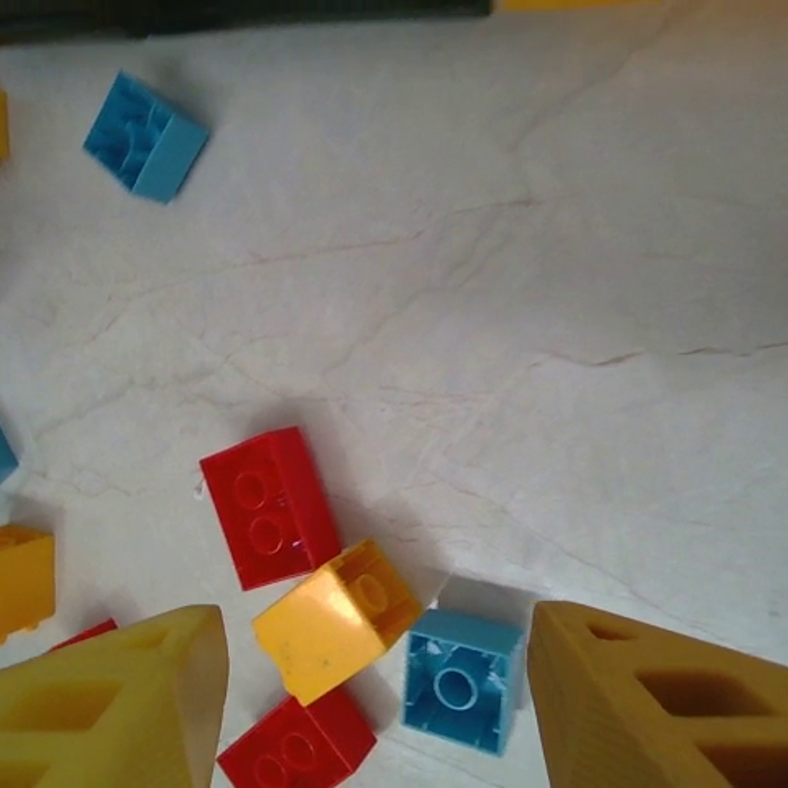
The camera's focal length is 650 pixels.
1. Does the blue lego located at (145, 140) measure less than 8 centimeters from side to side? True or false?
true
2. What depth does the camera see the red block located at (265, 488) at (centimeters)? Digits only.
21.5
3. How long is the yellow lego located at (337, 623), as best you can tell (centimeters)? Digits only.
4.8
